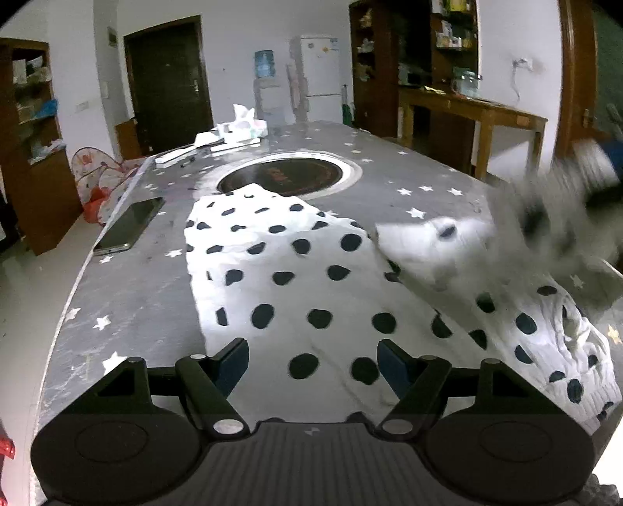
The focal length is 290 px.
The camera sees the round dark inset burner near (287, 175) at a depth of 52.6 cm.
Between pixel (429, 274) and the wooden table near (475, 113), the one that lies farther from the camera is the wooden table near (475, 113).
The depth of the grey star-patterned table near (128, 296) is 26.9 cm.
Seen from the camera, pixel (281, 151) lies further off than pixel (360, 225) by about 32.9 cm.
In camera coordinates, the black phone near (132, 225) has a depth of 39.3 cm.
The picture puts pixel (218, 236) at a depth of 34.1 cm.
